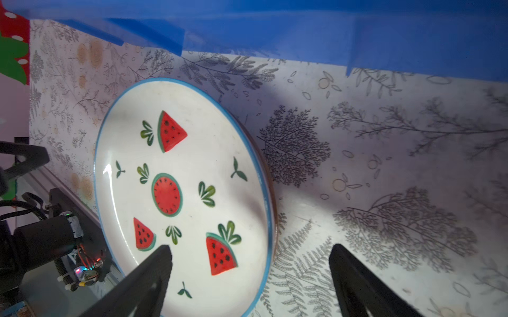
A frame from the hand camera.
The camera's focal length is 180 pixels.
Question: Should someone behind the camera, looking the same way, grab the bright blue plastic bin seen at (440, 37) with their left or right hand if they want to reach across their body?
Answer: left

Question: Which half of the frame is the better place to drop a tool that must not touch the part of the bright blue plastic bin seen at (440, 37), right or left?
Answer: left

